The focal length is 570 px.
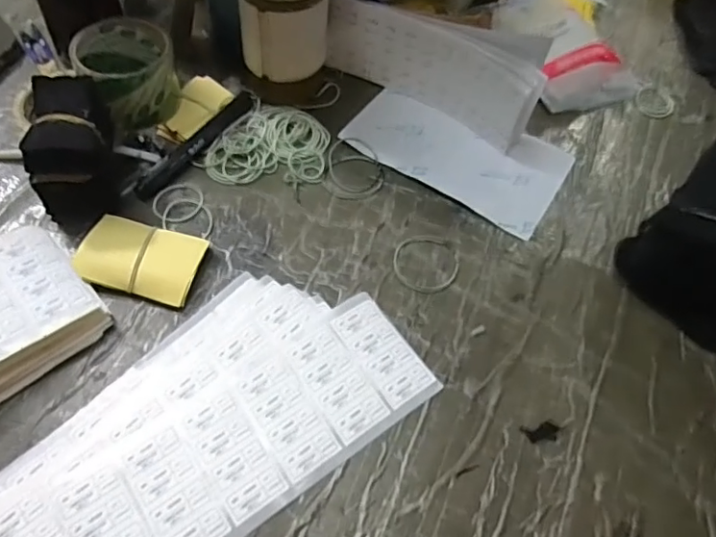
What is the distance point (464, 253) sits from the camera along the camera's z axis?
48.6 centimetres

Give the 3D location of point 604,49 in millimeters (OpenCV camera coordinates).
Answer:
(253, -225, 582)

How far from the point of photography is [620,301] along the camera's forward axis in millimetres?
477

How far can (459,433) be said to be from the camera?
410 millimetres

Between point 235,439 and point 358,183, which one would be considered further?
point 358,183

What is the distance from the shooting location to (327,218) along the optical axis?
1.620 ft

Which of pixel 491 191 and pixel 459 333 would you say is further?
pixel 491 191

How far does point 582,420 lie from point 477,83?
0.945 feet

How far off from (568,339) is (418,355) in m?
0.120

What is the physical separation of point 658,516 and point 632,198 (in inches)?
10.50

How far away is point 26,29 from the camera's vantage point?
1.904 feet

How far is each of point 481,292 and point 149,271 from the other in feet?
0.865

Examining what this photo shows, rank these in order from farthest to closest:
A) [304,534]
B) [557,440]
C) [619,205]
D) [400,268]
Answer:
[619,205]
[400,268]
[557,440]
[304,534]

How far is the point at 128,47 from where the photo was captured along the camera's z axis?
51.0 centimetres

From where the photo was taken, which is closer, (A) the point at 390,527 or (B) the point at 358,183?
(A) the point at 390,527

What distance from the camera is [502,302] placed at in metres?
0.466

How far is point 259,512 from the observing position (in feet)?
1.213

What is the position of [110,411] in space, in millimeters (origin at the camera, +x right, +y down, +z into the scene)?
(-172, 98, 393)

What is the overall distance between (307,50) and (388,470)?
1.196 ft

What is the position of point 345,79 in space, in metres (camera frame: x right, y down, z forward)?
(-0.013, -0.199, 0.586)

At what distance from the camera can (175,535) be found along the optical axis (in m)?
0.357

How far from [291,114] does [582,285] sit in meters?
0.303

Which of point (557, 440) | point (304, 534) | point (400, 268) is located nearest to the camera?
point (304, 534)
